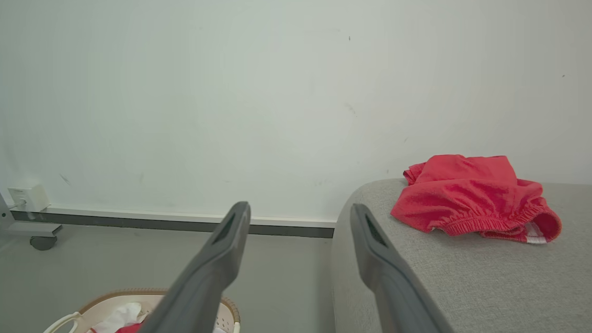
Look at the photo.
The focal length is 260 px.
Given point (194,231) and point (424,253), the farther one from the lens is point (194,231).
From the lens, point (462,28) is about 0.599 meters away.
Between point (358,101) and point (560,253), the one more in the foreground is point (560,253).
